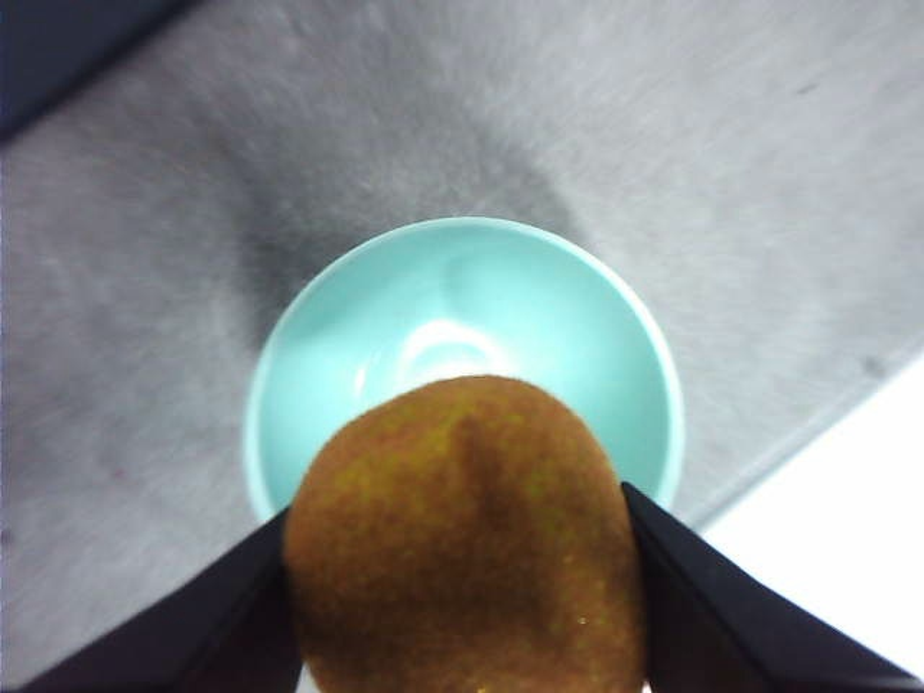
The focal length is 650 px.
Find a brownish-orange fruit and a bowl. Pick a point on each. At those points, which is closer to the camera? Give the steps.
Brownish-orange fruit: at (459, 547), depth ≈ 8.1 cm
Bowl: at (438, 299), depth ≈ 22.1 cm
Comparison: 8.1 < 22.1
Closer: brownish-orange fruit
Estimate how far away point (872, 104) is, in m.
0.24
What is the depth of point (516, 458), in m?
0.09
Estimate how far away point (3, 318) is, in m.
0.22
